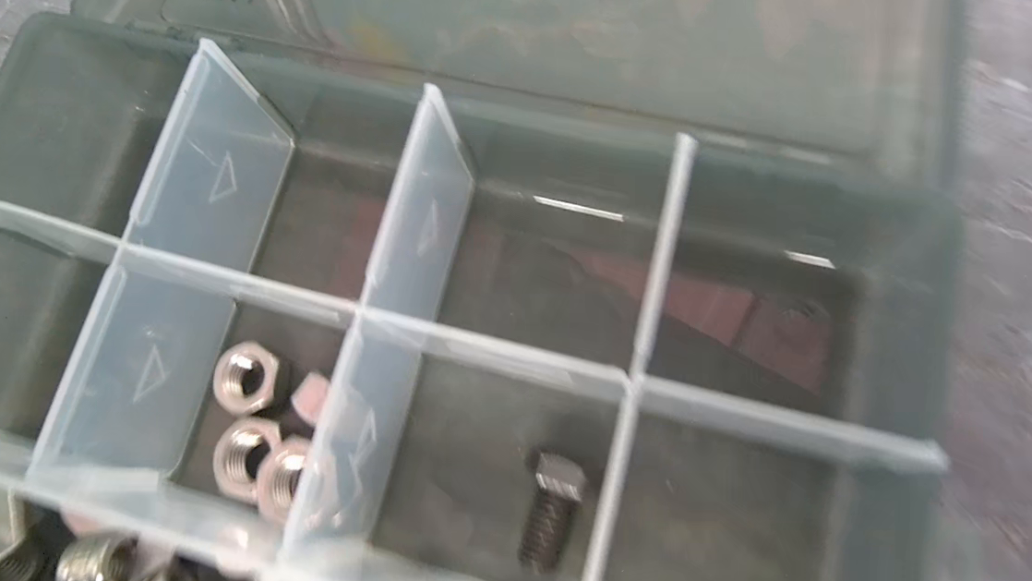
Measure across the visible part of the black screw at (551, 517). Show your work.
True size ≈ 3.7 cm
Edge pixels: (541, 573), (563, 456)
Size in pixels = √((563 − 541)² + (573 − 456)²) = 119 px
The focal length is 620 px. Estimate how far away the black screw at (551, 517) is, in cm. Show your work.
Distance from the camera = focal length × true size ÷ size in pixels = 620 × 3.7 ÷ 119 = 19.3 cm
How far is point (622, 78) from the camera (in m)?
0.23
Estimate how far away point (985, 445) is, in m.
0.20
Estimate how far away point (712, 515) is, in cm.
19.4
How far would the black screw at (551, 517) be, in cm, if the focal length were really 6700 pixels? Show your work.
Distance from the camera = focal length × true size ÷ size in pixels = 6700 × 3.7 ÷ 119 = 208.3 cm
